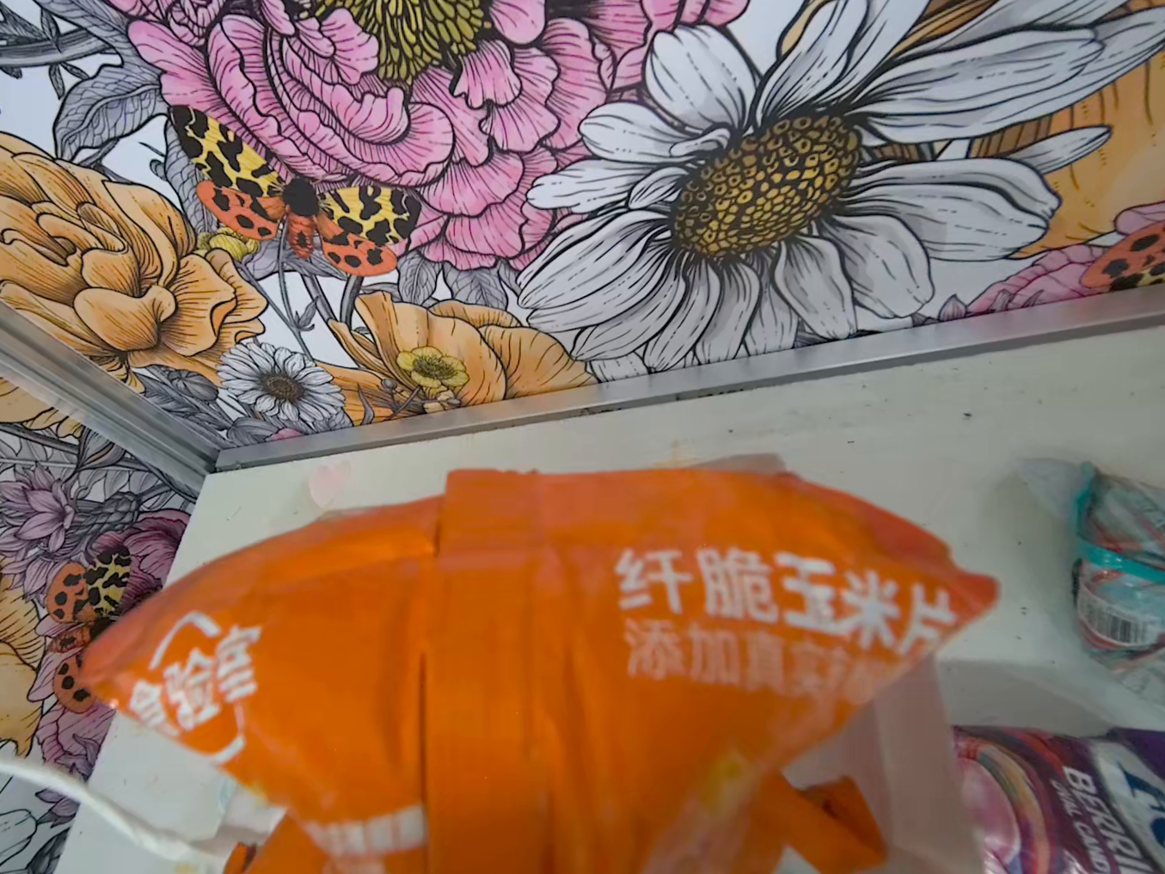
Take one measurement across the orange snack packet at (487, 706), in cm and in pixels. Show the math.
Real size ≈ 9.2 cm
Edges: (118, 706), (859, 706)
Size in the image = 859 - 118 = 741 px
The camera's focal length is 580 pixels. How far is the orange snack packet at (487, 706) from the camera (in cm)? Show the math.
Depth = focal length × real size / size in the image = 580 × 9.2 / 741 = 7.2 cm
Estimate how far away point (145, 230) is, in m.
0.428
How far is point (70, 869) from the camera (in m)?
0.483
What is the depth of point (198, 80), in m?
0.329
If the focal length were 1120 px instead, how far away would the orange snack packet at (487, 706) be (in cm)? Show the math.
Depth = focal length × real size / size in the image = 1120 × 9.2 / 741 = 13.9 cm
